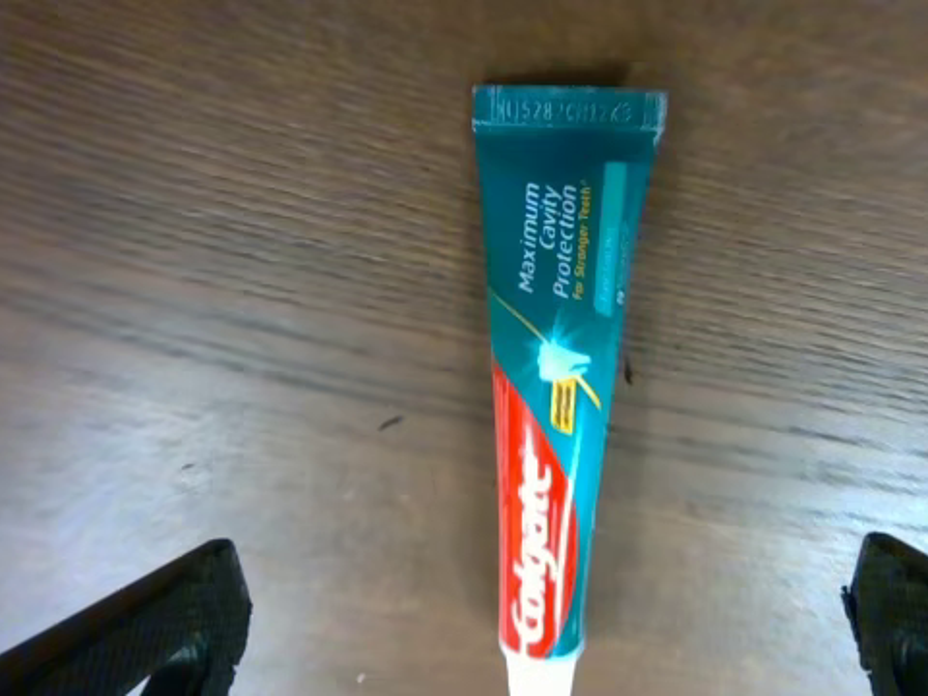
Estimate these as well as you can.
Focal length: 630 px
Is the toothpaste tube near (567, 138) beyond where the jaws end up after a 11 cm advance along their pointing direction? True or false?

false

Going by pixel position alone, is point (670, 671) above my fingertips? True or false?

false

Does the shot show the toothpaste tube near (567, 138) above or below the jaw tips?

above

